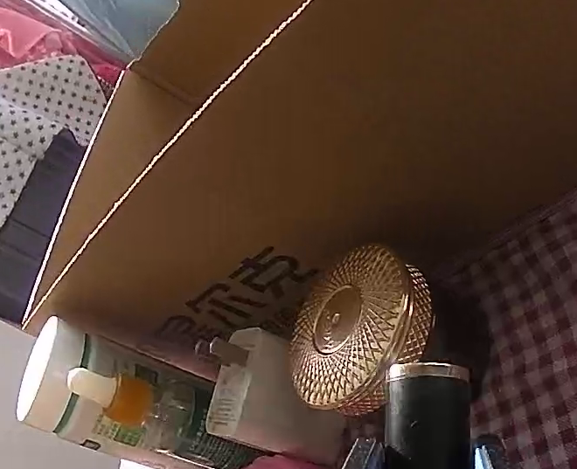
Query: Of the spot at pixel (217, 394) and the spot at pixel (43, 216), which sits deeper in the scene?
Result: The spot at pixel (43, 216)
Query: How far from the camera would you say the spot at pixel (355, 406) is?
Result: 0.184 m
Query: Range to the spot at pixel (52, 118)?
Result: 1.269 m
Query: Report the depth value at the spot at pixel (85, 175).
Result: 0.371 m
